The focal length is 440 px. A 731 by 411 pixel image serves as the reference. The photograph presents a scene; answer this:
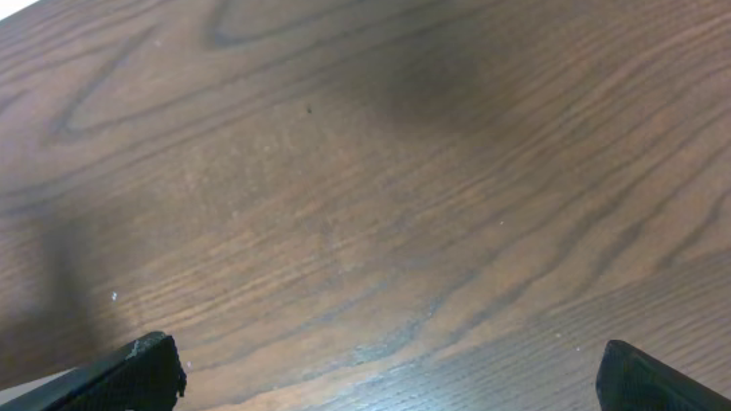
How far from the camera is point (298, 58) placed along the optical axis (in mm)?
299

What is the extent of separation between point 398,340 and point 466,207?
3.62 inches

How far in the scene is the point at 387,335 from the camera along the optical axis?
26.6cm

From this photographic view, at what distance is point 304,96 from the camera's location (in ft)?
0.967

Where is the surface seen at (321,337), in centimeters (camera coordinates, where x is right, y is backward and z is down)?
(-2.7, -27.4, 8.3)

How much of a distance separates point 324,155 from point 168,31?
5.92 inches

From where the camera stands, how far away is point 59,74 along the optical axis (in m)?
0.332

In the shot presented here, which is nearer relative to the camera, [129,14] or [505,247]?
[505,247]

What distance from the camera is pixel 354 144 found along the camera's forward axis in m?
0.285

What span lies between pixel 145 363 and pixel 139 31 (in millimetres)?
311

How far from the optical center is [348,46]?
0.293 metres

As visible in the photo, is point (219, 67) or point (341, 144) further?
point (219, 67)

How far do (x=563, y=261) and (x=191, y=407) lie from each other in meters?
0.252

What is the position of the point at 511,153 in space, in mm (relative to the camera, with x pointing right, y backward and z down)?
(90, -265, -32)

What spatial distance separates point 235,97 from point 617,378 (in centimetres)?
28.1

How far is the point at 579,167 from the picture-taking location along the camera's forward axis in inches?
10.12

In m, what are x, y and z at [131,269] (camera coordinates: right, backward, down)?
(-0.160, -0.303, 0.044)

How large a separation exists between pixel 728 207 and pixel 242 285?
297 mm

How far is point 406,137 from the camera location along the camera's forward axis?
0.279 meters

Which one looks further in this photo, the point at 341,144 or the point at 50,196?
the point at 50,196

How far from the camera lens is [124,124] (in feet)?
1.040
